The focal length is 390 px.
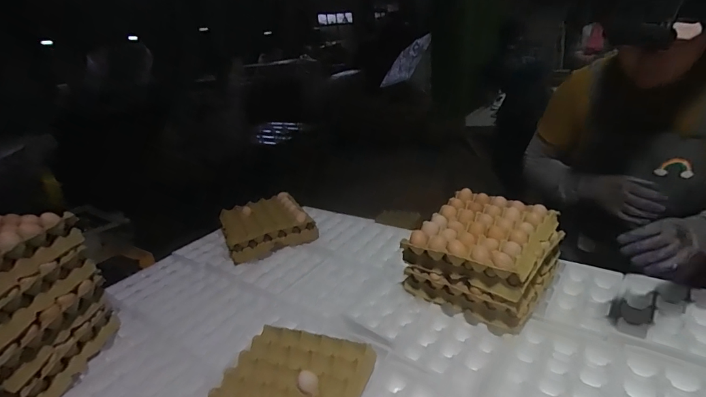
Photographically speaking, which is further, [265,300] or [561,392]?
[265,300]

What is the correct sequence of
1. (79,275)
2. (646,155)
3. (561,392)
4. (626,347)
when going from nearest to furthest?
(561,392) < (626,347) < (646,155) < (79,275)

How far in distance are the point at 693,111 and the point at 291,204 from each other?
3.726ft

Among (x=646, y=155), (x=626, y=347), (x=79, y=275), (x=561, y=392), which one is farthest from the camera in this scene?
(x=79, y=275)

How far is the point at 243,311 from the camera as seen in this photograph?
1.06 meters

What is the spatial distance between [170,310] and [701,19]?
1.35 metres

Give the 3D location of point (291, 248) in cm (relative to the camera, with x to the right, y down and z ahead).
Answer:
(-20.5, 16.8, 130.1)

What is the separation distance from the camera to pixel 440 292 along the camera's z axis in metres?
0.94

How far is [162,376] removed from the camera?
870 mm

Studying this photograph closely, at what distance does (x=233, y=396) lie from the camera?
736 mm

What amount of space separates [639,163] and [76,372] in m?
1.37

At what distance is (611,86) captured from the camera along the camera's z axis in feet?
2.77

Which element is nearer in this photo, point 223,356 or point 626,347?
point 626,347

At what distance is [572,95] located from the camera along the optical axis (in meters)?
0.93

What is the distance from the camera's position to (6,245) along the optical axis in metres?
0.78

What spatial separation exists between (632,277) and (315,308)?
79.0cm

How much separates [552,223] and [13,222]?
4.151 feet

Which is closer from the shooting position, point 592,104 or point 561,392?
point 561,392

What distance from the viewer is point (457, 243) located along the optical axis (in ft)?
2.83

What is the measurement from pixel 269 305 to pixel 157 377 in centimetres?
30.2

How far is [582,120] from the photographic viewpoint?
916 millimetres

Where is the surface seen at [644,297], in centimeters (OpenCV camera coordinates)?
(66.1, 22.4, 87.9)

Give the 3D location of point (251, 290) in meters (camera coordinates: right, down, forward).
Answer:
(-0.297, 0.268, 1.133)
